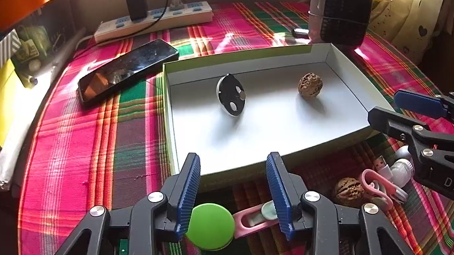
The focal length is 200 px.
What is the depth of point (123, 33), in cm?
34.6
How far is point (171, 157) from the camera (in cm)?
14.9
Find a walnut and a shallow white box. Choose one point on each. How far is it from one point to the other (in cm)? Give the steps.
Walnut: pixel (310, 85), depth ≈ 22.0 cm
Shallow white box: pixel (282, 122), depth ≈ 21.3 cm
Offset in the image plane ≈ 5.4 cm
Depth offset = 22.0 - 21.3 = 0.7 cm
Straight-line distance = √(offset in the image plane² + depth offset²) = √(5.4² + 0.7²) = 5.4 cm
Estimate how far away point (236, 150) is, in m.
0.189
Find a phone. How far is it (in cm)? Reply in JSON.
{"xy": [145, 60], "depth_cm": 27.5}
